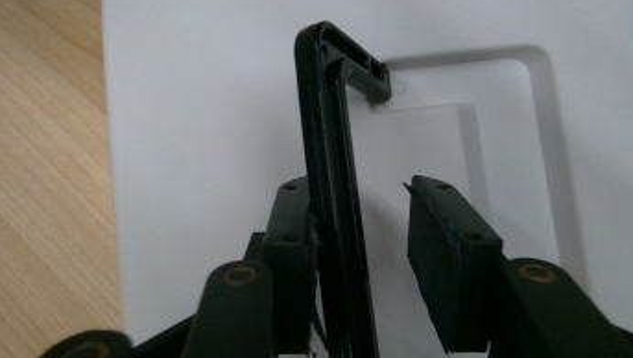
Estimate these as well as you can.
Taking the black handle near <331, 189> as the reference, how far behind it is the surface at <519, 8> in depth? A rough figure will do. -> 4 cm
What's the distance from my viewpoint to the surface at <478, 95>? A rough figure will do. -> 12 cm
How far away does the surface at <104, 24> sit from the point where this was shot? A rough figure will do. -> 13 cm
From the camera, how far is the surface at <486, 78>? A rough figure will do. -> 12 cm
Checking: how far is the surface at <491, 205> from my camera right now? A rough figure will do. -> 12 cm
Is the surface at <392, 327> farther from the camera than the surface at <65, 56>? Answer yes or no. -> no
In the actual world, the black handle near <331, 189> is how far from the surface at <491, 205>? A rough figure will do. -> 6 cm
